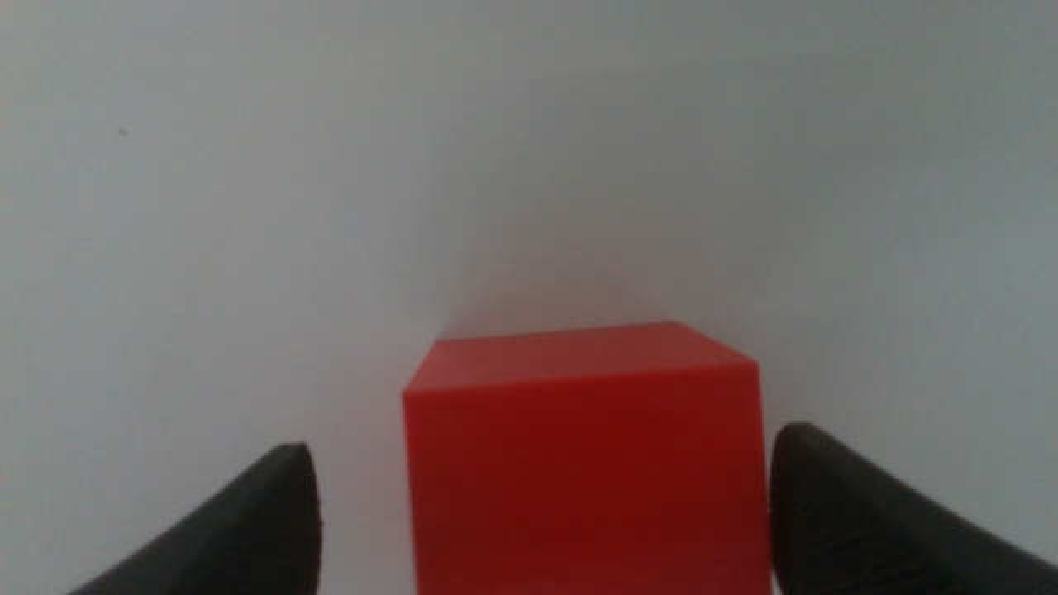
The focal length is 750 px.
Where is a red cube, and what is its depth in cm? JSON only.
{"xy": [586, 435], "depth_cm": 11.3}
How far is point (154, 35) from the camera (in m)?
0.16
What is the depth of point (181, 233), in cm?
16.4
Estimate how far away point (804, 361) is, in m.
0.17
